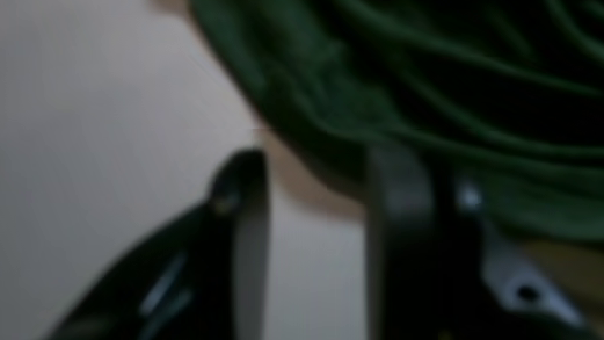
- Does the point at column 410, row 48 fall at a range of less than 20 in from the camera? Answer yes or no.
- yes
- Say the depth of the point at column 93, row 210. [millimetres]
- 213 mm
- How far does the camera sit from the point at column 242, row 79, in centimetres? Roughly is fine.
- 24 cm
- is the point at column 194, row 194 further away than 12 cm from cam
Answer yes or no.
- yes
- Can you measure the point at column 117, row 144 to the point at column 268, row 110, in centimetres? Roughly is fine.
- 5 cm
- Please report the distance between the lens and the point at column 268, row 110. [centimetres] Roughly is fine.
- 23 cm
